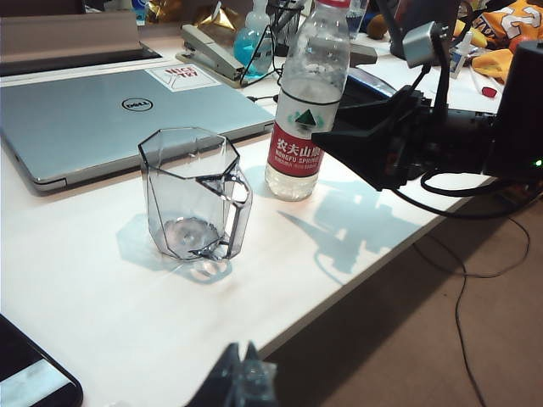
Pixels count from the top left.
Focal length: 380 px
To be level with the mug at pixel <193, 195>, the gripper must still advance 20 cm.
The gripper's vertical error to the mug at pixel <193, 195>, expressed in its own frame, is 6 cm down.
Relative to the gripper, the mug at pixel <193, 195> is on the left.
